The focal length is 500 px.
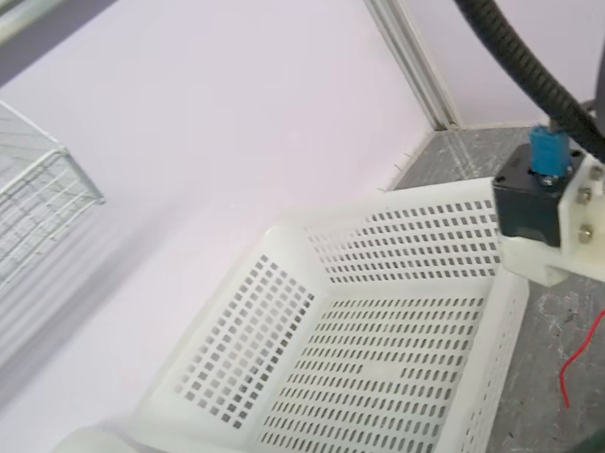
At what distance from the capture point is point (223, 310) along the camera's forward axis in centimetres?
57.3

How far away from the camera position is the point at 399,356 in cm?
48.1

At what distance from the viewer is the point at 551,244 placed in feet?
0.575

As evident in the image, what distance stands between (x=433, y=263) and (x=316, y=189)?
260 mm

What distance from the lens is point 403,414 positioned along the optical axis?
0.429 meters

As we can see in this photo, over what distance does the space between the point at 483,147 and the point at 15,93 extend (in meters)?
0.496

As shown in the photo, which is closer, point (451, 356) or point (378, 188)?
point (451, 356)

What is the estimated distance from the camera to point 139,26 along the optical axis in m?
0.603

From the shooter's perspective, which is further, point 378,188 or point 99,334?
point 378,188

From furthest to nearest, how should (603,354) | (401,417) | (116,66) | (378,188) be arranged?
(378,188)
(116,66)
(401,417)
(603,354)

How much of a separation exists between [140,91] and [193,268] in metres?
0.185

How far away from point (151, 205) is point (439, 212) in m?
0.322

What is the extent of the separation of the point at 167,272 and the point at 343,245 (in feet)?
0.654

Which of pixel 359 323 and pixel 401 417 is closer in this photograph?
pixel 401 417

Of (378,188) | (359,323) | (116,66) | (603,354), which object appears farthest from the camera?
(378,188)

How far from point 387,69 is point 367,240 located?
330 millimetres

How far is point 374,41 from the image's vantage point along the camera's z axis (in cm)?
75.2

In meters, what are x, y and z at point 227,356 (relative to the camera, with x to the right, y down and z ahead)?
(-0.070, 0.129, 0.563)

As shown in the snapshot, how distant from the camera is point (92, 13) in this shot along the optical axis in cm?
58.0

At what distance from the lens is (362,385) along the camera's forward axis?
48.6cm

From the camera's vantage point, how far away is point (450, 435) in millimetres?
274

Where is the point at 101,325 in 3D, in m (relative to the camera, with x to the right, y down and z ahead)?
(-0.193, 0.098, 0.600)

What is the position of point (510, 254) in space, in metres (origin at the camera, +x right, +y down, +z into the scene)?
(0.086, 0.011, 0.195)
